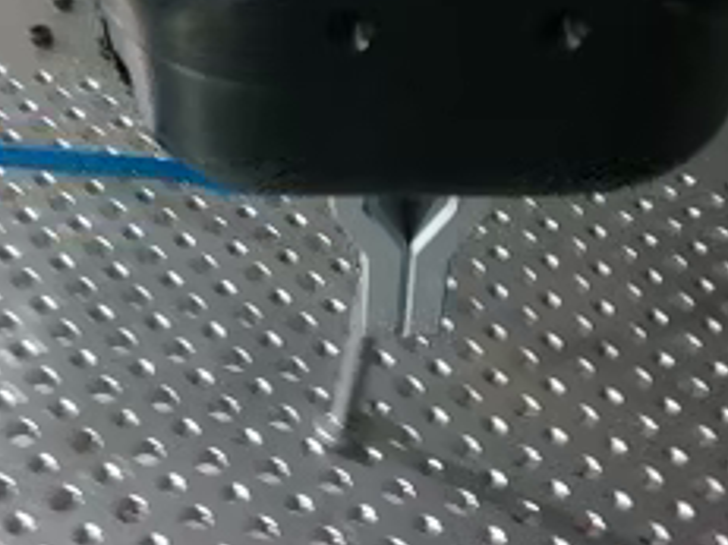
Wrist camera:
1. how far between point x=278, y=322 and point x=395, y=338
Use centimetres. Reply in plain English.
Between point x=278, y=322 and point x=395, y=338, the distance is 4.2 cm.
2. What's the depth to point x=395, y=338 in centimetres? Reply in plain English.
The camera's distance to point x=395, y=338 comes out to 34.0 cm.
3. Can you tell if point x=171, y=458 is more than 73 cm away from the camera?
No.
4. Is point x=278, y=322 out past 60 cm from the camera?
No.
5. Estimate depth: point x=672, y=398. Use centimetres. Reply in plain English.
From where the picture was taken, point x=672, y=398 is about 34.0 cm away.
